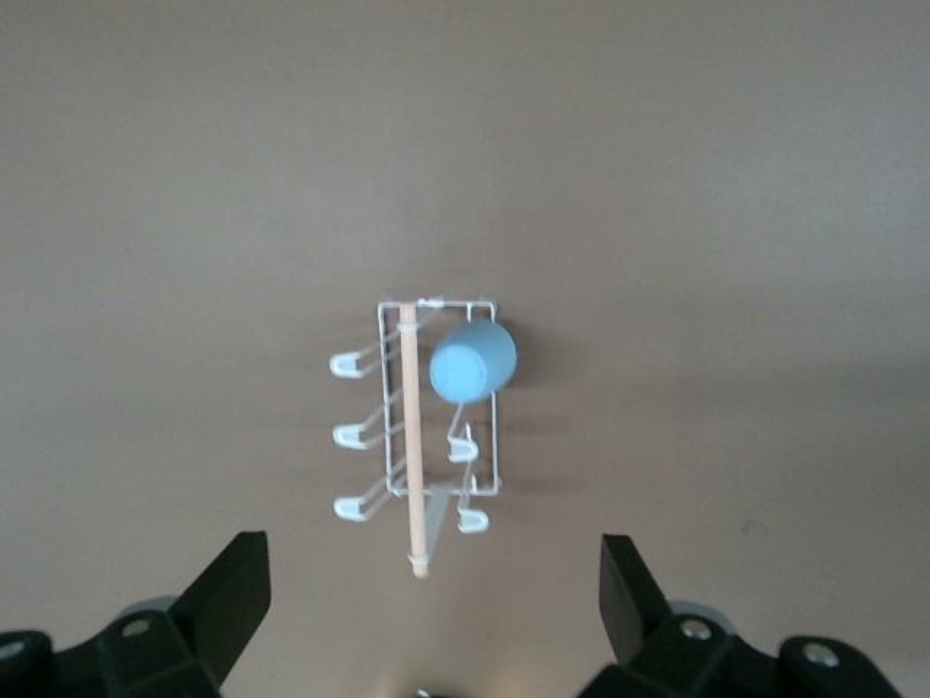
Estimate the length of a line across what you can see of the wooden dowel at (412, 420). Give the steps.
Physical span ~ 24.9 cm
Endpoints: (407, 304), (419, 576)
Span in pixels = sqrt((419 - 407)**2 + (576 - 304)**2) = 272 px
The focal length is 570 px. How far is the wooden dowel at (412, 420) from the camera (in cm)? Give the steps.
Depth = focal length * physical span / span in pixels = 570 * 24.9 / 272 = 52.2 cm
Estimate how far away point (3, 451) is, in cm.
73.7
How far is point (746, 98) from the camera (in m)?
0.577
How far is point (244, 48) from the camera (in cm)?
61.6
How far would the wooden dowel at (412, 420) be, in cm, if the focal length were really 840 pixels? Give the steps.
Depth = focal length * physical span / span in pixels = 840 * 24.9 / 272 = 76.9 cm
